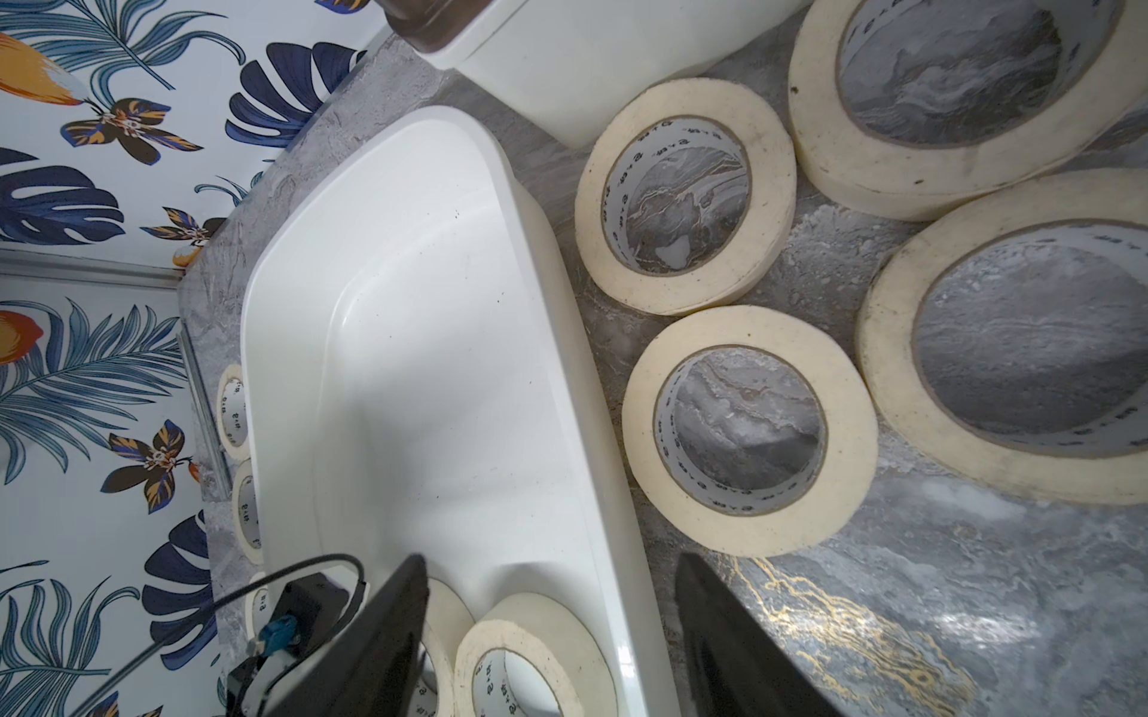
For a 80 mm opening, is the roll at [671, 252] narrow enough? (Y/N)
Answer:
N
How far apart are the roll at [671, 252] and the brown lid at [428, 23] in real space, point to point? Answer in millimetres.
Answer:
167 mm
